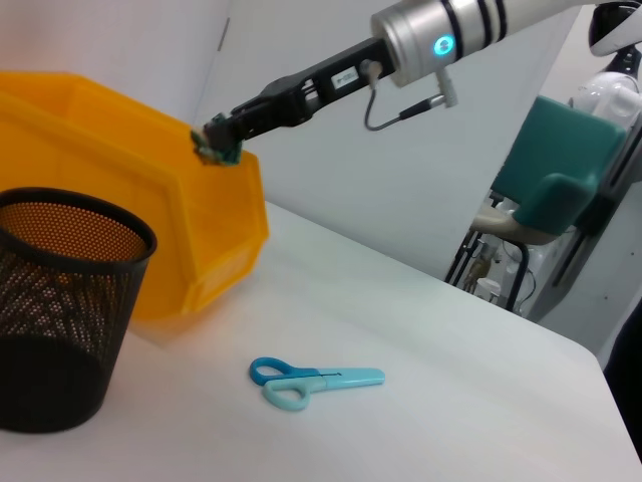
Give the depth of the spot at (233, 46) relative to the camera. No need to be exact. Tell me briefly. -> 80 cm.
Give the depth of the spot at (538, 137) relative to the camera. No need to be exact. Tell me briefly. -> 157 cm.
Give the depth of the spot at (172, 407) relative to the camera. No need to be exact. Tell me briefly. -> 37 cm.
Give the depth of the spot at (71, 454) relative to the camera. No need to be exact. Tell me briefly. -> 31 cm.
